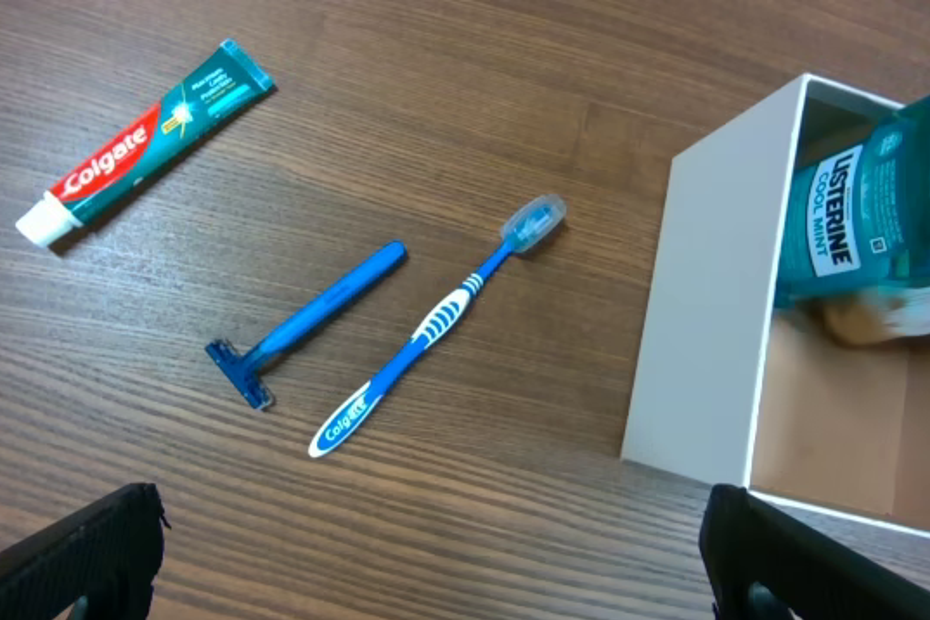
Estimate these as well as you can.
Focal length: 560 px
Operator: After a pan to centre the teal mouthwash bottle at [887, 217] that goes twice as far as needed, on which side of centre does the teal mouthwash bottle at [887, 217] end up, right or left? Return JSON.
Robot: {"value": "left"}
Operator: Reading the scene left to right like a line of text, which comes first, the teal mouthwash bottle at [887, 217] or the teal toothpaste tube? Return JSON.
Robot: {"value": "the teal toothpaste tube"}
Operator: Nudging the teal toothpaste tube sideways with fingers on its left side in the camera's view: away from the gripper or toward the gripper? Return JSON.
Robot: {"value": "toward the gripper"}
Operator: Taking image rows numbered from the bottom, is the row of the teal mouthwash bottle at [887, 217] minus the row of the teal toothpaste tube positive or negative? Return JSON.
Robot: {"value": "negative"}
